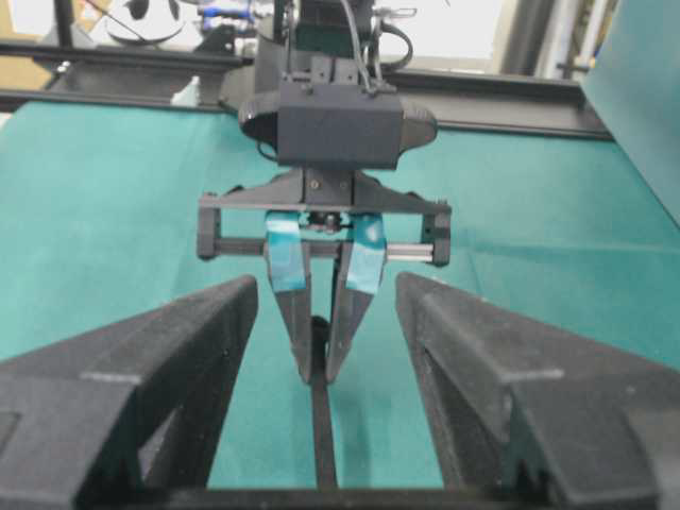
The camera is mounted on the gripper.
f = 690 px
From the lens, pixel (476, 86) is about 957 mm away.
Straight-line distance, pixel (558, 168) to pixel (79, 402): 765 mm.
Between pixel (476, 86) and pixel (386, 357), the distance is 587 mm.
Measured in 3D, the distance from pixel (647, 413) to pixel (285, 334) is 431 mm.
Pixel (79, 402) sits 75 mm from the camera.
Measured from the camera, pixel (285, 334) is 495 mm away.
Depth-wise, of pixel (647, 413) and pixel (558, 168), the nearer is pixel (647, 413).
